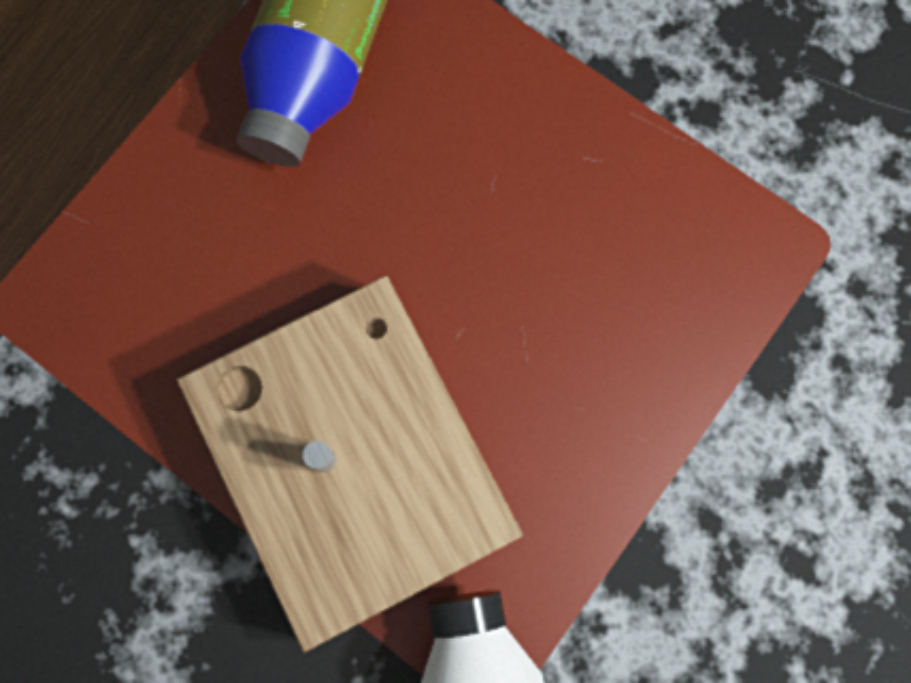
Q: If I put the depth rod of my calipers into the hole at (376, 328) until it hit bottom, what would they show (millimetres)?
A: 9 mm
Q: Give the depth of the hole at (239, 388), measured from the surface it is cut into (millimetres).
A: 9 mm
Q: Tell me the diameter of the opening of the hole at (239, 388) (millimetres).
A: 19 mm
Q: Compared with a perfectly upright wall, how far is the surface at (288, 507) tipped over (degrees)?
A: 90°
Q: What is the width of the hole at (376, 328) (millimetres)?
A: 9 mm
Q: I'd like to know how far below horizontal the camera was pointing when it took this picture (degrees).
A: 79°
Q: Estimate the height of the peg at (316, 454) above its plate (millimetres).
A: 36 mm
